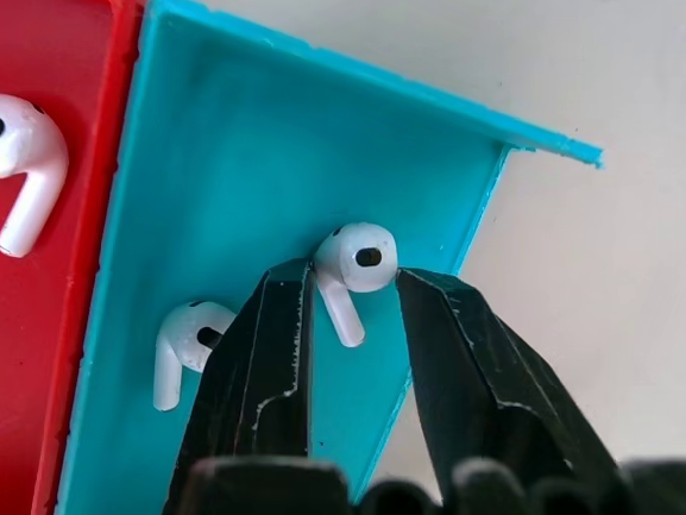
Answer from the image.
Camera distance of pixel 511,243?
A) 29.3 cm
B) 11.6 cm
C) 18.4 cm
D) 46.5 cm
B) 11.6 cm
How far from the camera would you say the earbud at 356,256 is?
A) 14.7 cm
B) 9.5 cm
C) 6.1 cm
B) 9.5 cm
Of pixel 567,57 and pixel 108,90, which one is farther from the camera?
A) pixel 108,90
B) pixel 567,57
B) pixel 567,57
